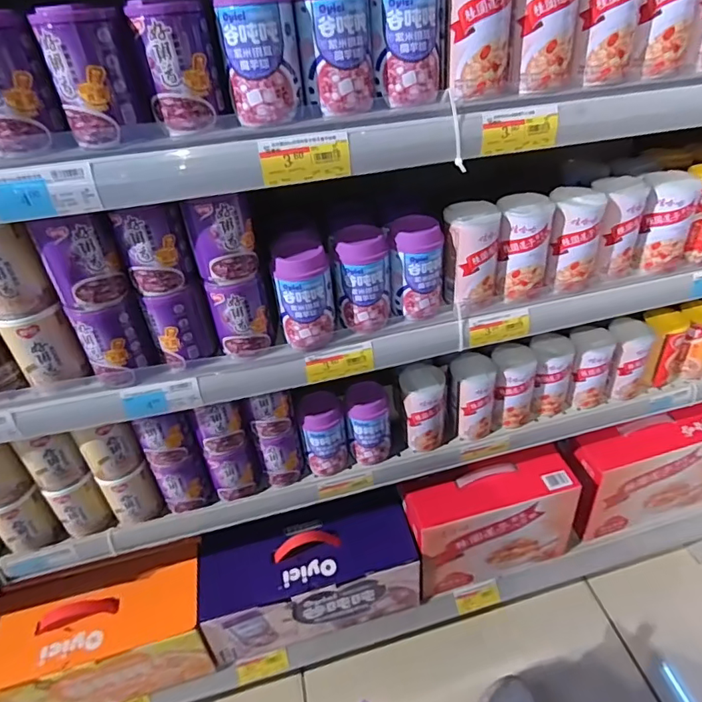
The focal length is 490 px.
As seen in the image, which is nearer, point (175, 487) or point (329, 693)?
point (175, 487)

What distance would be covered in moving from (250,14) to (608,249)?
0.48m

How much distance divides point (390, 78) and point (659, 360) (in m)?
0.62

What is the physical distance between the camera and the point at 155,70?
1.237 feet

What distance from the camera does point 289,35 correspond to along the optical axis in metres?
0.39

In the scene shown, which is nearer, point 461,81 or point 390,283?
point 461,81

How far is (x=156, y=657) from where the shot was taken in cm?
77.5

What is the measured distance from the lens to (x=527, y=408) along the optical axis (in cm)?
74.7

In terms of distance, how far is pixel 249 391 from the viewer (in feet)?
1.91

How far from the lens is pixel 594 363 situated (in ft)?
2.38

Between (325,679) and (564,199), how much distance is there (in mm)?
939

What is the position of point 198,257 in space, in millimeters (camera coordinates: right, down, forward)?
(-154, -97, 497)

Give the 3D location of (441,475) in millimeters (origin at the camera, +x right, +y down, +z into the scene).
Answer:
(151, 200, 835)

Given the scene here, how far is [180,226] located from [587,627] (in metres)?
1.03

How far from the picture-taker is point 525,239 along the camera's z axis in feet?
1.80

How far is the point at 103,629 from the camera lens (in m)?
0.78

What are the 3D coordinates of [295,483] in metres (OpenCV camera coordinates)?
(-0.079, 0.185, 0.733)

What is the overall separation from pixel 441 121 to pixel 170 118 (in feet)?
0.79

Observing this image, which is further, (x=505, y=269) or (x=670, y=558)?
(x=670, y=558)

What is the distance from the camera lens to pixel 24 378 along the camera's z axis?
1.810 ft

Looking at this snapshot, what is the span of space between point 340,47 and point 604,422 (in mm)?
672

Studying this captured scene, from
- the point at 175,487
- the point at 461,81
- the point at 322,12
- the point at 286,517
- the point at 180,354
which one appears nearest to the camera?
the point at 322,12

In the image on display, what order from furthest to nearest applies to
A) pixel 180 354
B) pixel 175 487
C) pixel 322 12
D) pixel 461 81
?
1. pixel 175 487
2. pixel 180 354
3. pixel 461 81
4. pixel 322 12
